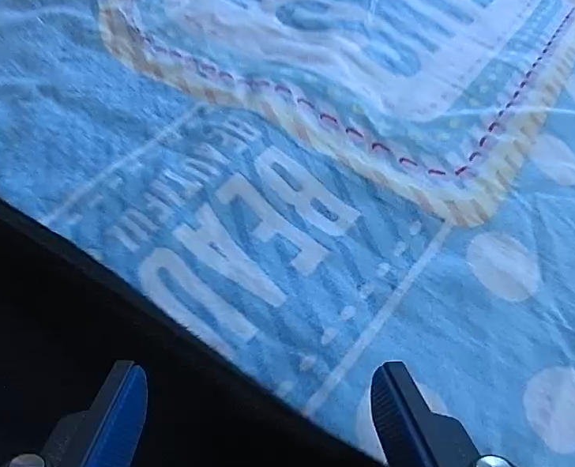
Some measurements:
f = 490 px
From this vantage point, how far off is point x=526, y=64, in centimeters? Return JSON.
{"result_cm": 22.4}
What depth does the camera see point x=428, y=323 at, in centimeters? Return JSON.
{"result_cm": 14.2}
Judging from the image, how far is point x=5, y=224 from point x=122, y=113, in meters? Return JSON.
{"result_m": 0.070}
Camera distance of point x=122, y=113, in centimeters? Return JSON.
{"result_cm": 19.7}
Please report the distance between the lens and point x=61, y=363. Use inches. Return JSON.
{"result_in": 5.5}
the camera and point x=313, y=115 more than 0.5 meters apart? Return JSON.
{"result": false}
